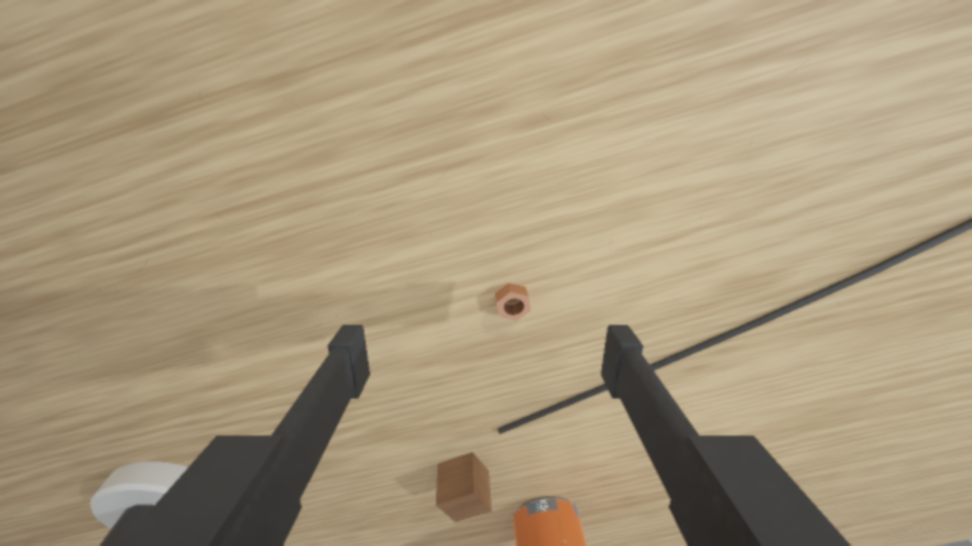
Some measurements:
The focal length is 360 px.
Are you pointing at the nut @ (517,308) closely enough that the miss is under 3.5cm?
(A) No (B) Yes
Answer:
(B)
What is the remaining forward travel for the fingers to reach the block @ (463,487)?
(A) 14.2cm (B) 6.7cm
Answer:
(B)
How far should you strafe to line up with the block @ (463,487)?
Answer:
1.7cm left
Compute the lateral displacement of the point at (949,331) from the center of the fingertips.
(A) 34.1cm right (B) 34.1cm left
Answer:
(A)
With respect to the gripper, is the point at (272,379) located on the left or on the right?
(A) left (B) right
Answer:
(A)
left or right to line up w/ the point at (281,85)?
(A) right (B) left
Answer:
(B)
